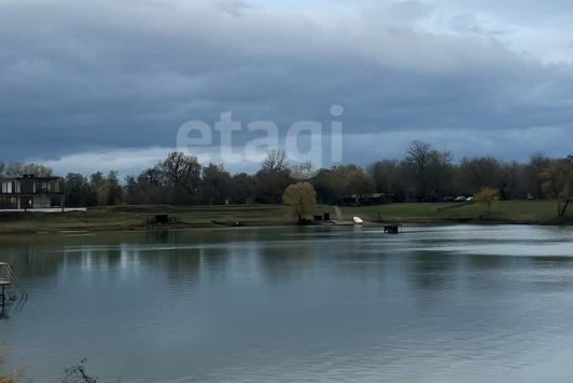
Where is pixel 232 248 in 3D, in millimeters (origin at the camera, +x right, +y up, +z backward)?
(-3661, -3815, -54586)

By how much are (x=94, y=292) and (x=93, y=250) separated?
25.8 m

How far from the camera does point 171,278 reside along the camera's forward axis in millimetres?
33802

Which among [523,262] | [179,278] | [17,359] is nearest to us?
[17,359]

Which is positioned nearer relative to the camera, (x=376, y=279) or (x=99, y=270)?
(x=376, y=279)

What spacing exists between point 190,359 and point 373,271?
20.7m

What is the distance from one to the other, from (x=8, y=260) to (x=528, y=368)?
3554 cm

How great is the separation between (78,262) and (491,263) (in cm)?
2137

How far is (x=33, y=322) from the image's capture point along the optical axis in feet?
72.6

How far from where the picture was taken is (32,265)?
41.5 meters

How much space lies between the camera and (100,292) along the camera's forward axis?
28886mm

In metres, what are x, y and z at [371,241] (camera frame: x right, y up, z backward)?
(6.65, -3.88, -64.44)

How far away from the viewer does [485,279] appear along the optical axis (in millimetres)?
31807

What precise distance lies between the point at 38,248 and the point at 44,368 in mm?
42916

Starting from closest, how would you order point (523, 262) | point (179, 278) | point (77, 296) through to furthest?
point (77, 296), point (179, 278), point (523, 262)

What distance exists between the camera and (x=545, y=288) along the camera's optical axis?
1130 inches

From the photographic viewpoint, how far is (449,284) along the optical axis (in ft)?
100

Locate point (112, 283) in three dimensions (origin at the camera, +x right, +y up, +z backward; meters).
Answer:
(-6.93, -3.64, -32.32)

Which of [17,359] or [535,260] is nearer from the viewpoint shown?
[17,359]

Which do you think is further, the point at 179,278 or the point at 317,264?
the point at 317,264

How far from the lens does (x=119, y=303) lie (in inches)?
1012

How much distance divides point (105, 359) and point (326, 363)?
4466 millimetres

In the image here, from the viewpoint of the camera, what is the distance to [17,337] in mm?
19503
